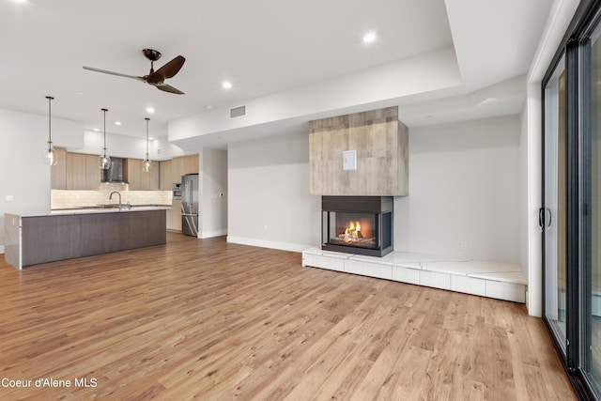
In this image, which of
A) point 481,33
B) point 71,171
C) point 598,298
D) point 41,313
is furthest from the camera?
point 71,171

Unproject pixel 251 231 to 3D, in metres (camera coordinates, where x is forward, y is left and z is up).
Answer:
(6.83, 1.18, -0.74)

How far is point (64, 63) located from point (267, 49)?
2.77 metres

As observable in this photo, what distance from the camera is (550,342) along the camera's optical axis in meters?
2.38

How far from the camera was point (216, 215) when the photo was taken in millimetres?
8258

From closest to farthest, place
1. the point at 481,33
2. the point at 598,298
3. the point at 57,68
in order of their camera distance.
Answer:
1. the point at 598,298
2. the point at 481,33
3. the point at 57,68

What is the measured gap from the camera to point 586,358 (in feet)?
5.99

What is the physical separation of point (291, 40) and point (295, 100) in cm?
142

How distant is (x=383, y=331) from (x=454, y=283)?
1554mm

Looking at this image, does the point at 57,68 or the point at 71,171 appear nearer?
the point at 57,68

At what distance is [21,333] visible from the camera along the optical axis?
2516 mm

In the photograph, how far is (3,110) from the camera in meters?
5.84

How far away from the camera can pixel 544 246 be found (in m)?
2.73

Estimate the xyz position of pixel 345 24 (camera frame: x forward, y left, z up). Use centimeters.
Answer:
(300, -47, 184)

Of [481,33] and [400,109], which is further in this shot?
[400,109]

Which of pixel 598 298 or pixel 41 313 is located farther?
pixel 41 313

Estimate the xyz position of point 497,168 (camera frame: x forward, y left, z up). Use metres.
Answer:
(4.09, -2.81, 0.46)

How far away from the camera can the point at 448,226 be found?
446cm

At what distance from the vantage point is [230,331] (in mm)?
2555

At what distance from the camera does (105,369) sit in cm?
201

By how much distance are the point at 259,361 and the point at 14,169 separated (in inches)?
281

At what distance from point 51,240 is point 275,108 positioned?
4.62 metres

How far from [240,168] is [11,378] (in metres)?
5.45
